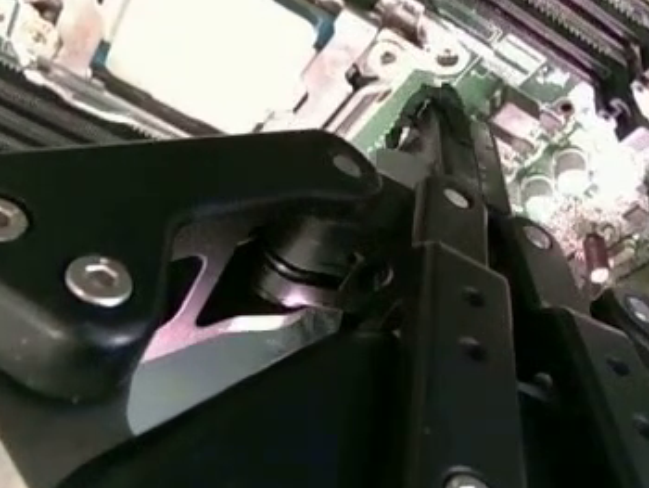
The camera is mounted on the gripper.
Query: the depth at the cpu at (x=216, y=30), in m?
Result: It's roughly 0.164m from the lens.
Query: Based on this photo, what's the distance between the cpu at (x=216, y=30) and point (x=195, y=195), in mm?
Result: Straight line: 84mm.
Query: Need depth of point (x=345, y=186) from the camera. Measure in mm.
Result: I'd say 109mm.
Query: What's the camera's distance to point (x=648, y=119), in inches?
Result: That's 6.0in.
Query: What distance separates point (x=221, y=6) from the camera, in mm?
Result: Approximately 159mm.
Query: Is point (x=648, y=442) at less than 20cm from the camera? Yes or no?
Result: yes
